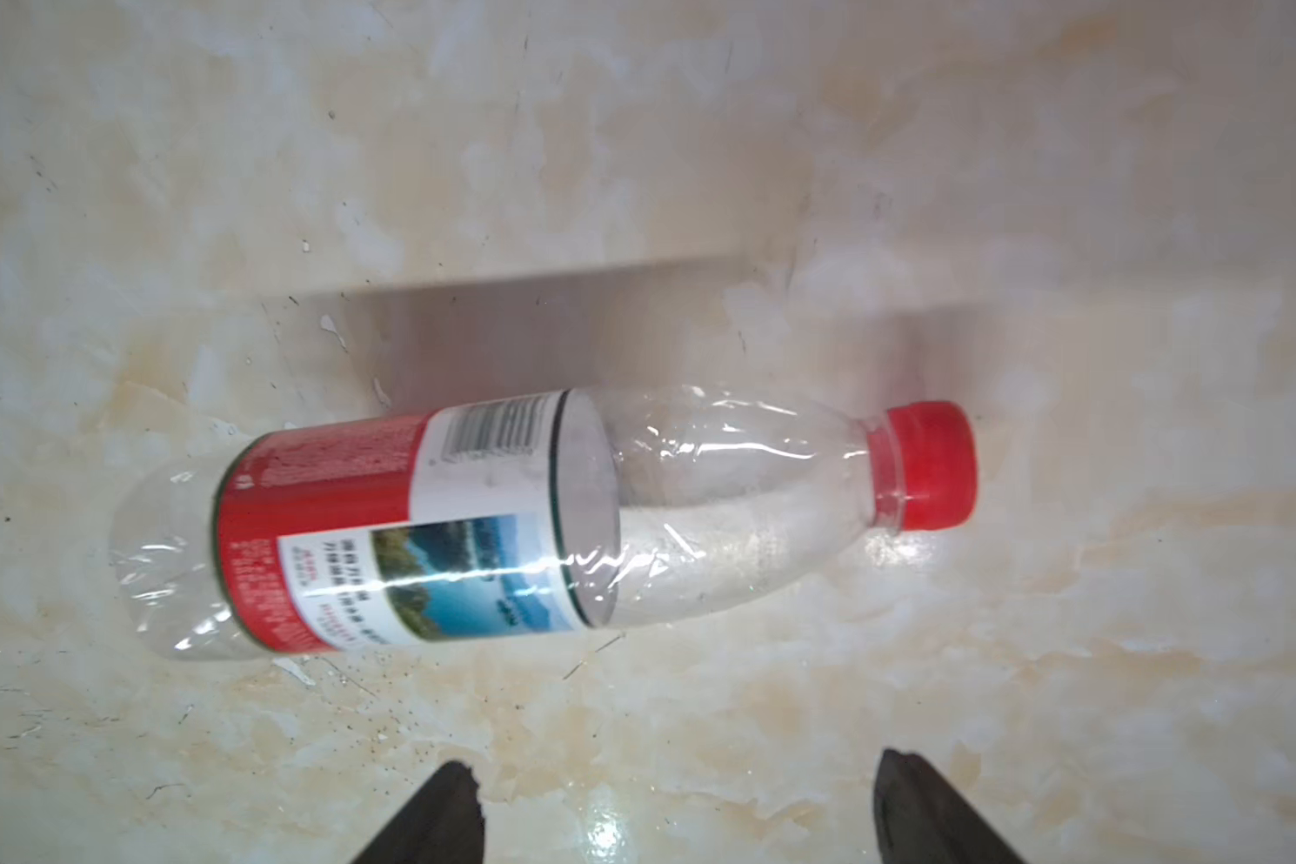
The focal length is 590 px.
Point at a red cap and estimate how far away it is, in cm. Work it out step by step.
Position in the image: (928, 424)
Endpoints: (901, 469), (976, 459)
Size in pixels = √((976 − 901)² + (469 − 459)²) = 76 px
Actual size ≈ 1.9 cm
Distance from the camera = focal length × actual size / size in pixels = 590 × 1.9 / 76 = 14.8 cm
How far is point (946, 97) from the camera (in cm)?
15.5
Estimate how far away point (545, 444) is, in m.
0.14
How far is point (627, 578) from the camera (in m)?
0.15
